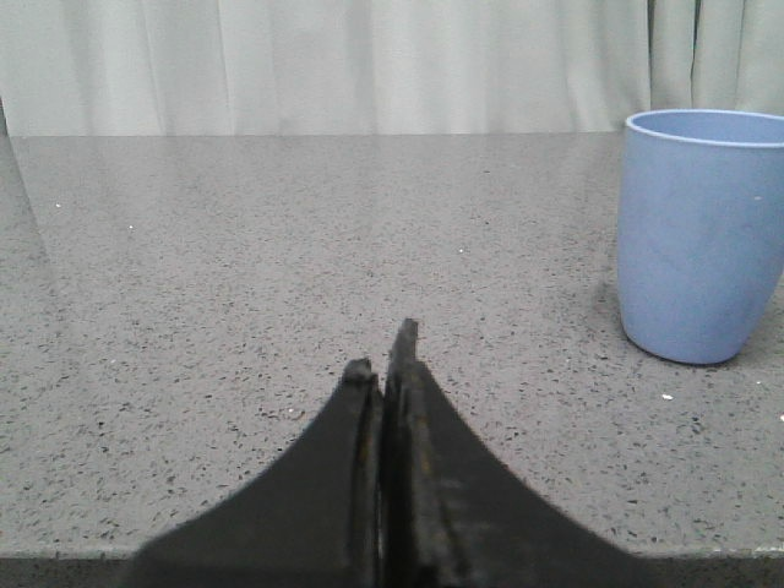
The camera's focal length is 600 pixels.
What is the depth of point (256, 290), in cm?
35.9
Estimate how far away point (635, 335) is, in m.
0.293
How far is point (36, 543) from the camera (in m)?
0.193
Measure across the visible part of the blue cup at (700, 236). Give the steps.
Actual span: about 12.0 cm
Opposite edges: (700, 110), (700, 363)
Span in pixels = 363 - 110 = 253 px
